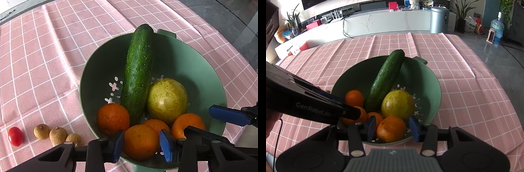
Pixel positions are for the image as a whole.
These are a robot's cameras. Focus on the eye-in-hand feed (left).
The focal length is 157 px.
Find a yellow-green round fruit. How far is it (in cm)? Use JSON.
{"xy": [167, 99], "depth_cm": 20.6}
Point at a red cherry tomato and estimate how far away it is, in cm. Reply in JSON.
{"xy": [15, 136], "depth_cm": 17.1}
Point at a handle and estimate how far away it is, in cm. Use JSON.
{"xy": [167, 33], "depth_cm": 23.8}
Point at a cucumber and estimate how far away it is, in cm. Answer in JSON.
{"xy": [139, 73], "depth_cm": 20.4}
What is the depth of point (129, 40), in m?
0.225
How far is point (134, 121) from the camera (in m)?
0.215
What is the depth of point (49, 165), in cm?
6.2
